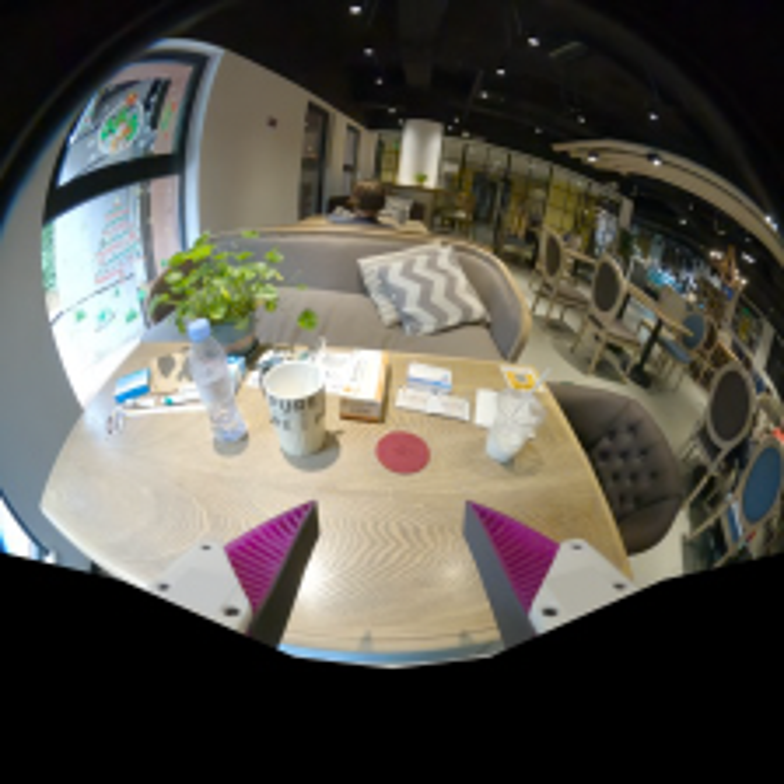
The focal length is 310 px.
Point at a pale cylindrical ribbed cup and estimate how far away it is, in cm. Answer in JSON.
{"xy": [295, 407], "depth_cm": 40.2}
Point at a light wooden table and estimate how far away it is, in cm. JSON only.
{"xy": [404, 526], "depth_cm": 40.0}
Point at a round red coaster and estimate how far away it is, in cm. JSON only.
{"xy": [404, 453], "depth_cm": 50.9}
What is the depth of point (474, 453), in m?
0.522
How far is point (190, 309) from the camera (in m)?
0.525
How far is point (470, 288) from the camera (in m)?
1.359
